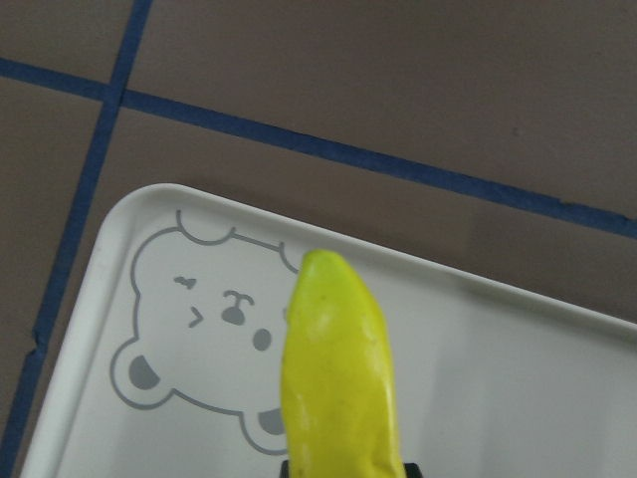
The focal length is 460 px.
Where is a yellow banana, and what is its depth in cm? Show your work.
Position in the image: (338, 378)
Edge pixels: (282, 373), (392, 359)
Size in the image = √((392 − 282)² + (373 − 359)²) = 111 px
Real size ≈ 3.4 cm
Depth = focal length × real size ÷ size in the image = 460 × 3.4 ÷ 111 = 14.1 cm
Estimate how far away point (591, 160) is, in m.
0.227
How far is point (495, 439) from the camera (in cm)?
21.6
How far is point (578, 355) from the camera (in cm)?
21.7
